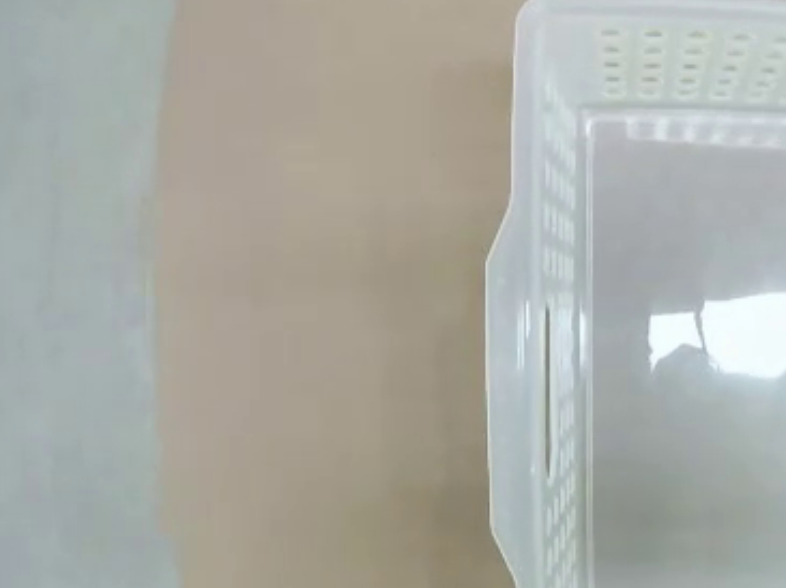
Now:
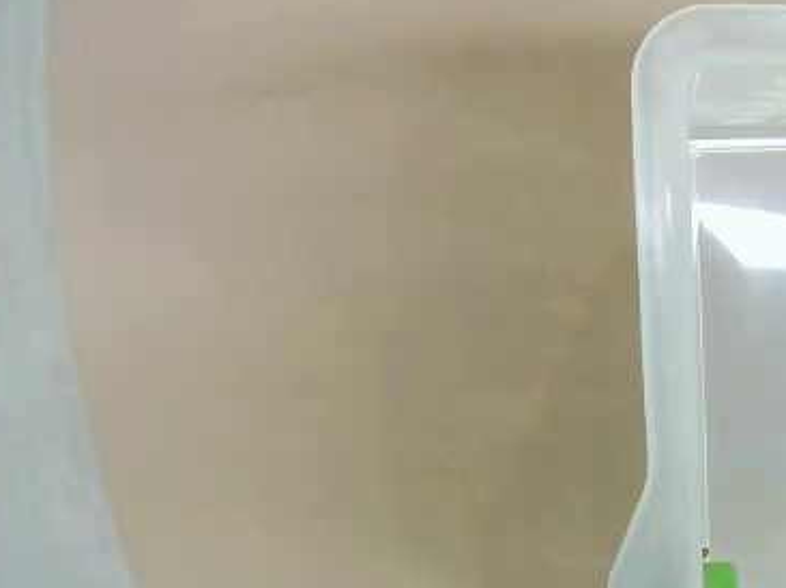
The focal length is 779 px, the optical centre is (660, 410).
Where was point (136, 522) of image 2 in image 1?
[182, 437]
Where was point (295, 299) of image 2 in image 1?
[344, 246]
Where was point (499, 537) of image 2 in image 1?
[484, 439]
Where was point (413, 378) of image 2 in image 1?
[427, 307]
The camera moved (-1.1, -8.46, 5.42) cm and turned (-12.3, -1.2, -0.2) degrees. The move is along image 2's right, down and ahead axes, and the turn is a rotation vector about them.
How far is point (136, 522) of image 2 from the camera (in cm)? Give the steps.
Same point in image 1: (182, 437)
Lens distortion: too large to triangulate
Depth by eye ≈ 21.4 cm
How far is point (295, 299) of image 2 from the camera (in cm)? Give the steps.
Same point in image 1: (344, 246)
Lens distortion: too large to triangulate
Depth by eye ≈ 19.1 cm
